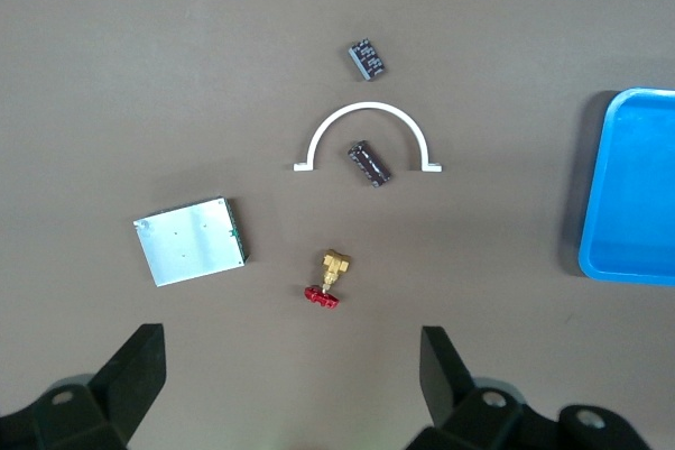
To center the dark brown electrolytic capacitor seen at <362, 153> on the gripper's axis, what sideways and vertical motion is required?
right 6.7 centimeters; up 6.8 centimeters
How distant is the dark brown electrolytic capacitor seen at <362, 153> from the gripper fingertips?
43.6 centimeters
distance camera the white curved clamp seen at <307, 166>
58.6 centimeters
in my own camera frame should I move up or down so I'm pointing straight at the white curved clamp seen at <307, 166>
up
